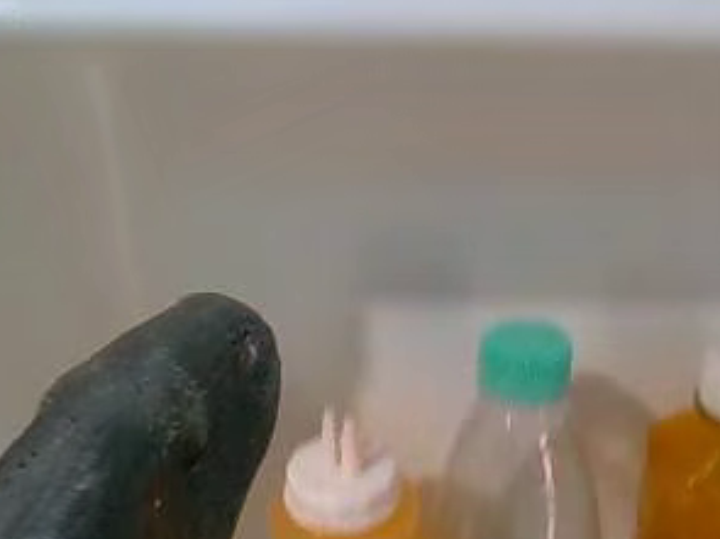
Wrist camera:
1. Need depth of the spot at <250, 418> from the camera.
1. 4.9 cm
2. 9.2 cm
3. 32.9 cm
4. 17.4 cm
2
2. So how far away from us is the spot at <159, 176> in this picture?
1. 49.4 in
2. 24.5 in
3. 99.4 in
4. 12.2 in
4
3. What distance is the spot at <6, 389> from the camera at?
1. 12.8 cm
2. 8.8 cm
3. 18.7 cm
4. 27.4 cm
4
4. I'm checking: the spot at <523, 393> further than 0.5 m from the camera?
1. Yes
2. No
2
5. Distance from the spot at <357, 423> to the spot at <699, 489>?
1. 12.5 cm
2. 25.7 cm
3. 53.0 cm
1
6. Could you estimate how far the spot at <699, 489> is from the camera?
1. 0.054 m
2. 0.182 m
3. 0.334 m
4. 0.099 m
3
